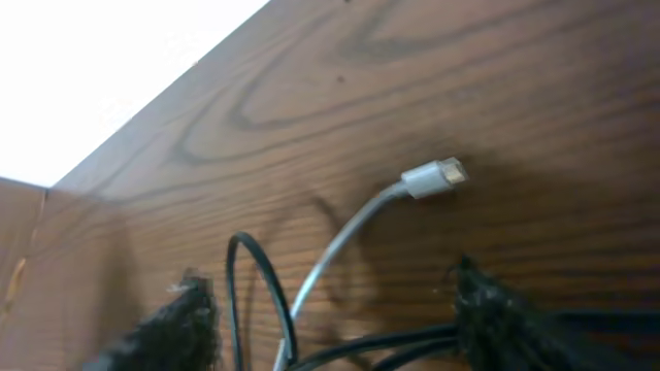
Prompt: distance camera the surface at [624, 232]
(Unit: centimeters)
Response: 9.5 cm

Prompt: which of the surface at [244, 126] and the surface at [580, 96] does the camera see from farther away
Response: the surface at [244, 126]

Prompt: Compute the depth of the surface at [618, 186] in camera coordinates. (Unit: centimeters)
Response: 9.9 cm

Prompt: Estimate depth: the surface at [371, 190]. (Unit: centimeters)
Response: 15.5 cm

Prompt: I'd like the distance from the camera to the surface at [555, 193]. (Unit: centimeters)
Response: 10.8 cm

